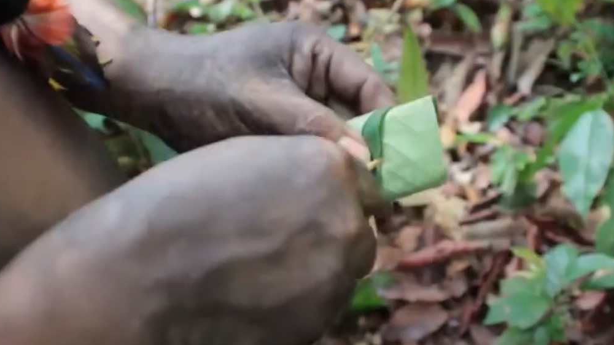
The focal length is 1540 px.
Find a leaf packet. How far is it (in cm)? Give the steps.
Location: (404, 147)
Opposite edges: (393, 106), (416, 192)
Span in the image = √((416 - 393)² + (192 - 106)²) = 89 px
Real span ≈ 4.0 cm
Distance = focal length · real span / span in the image = 1540 · 4.0 / 89 = 69.2 cm
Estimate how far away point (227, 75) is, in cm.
76.8
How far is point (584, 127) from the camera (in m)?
0.85
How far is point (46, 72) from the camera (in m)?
0.72
